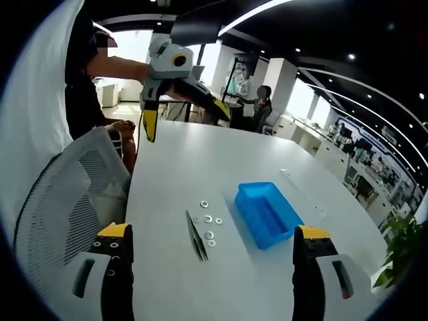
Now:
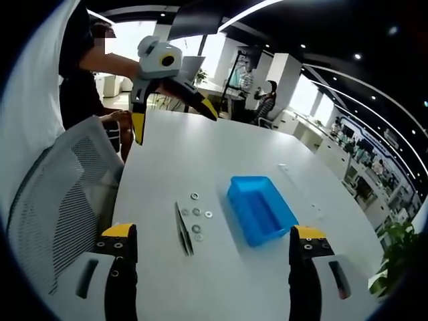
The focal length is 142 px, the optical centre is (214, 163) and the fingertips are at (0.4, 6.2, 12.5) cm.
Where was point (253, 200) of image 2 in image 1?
[260, 206]
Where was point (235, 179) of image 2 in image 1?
[242, 186]
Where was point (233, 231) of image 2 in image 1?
[243, 235]
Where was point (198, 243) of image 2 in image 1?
[211, 249]
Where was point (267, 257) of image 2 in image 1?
[274, 259]
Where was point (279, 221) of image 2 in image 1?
[285, 224]
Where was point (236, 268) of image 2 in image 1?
[248, 271]
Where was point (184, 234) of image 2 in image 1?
[197, 241]
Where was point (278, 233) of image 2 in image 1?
[285, 235]
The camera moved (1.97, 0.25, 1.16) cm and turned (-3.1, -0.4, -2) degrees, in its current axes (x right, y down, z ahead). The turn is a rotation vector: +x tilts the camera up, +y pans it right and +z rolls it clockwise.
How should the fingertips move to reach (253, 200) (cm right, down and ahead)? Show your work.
Match in image 1: (260, 206)
Lens distortion: small
With the camera's turn undone = (260, 206) rotated by (3.1, 0.4, 2) degrees = (259, 199)
Shift in x = 259 - 253 = 6 px, too small to triangulate
Depth by eye ≈ 35.9 cm
Right of the camera ≈ 10.5 cm
Down from the camera ≈ 9.9 cm
Offset = (right, down, depth) - fingertips = (10.5, 9.9, 35.9) - (0.4, 6.2, 12.5) = (10.1, 3.7, 23.4) cm
If I closed now, would that point be between the fingertips? no
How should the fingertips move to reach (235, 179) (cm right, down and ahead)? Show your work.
Match in image 1: (242, 186)
Lens distortion: small
With the camera's turn undone = (242, 186) rotated by (3.1, 0.4, 2) degrees = (242, 179)
Shift in x = 242 - 235 = 7 px, too small to triangulate
Depth by eye ≈ 33.4 cm
Right of the camera = (x - centre x) * depth / focal length = (235 - 214) * 33.4 / 142 = 4.9 cm
Down from the camera = (y - centre y) * depth / focal length = (179 - 163) * 33.4 / 142 = 3.8 cm
Offset = (right, down, depth) - fingertips = (4.9, 3.8, 33.4) - (0.4, 6.2, 12.5) = (4.5, -2.4, 20.9) cm
If I closed now, would that point be between the fingertips? no
